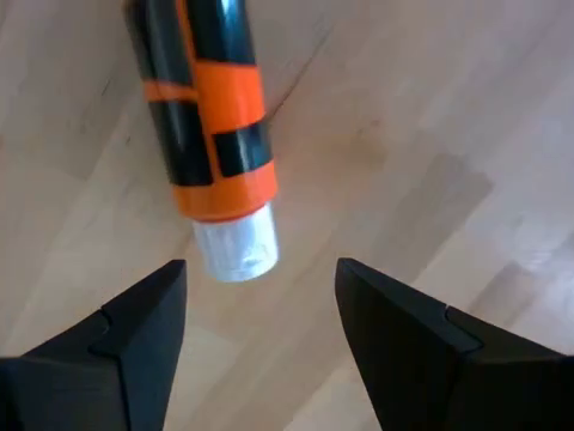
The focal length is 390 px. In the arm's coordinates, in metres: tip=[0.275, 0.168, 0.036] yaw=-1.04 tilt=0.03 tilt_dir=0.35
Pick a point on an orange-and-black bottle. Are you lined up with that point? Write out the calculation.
Orange-and-black bottle: pixel (207, 114)
Going straight down, the gripper lands at: (266, 251)
Offset right in the image: about -0.017 m
Offset up in the image: about 0.044 m
Image right, in the arm's axes = (cos(yaw), sin(yaw)) = (cos(-1.04), sin(-1.04)) = (0.506, -0.862)
Image up, in the arm's axes = (-sin(yaw), cos(yaw)) = (0.862, 0.506)
Move = offset right * image right + offset up * image up = -0.017 * (0.506, -0.862) + 0.044 * (0.862, 0.506) = (0.029, 0.037) m
Target = tip + move = (0.275, 0.168) + (0.029, 0.037) = (0.304, 0.205) m
Distance to move = sqrt(0.029^2 + 0.037^2) = 0.047 m
Lined up (within 0.02 m)? 0.047 >= 0.02, so no
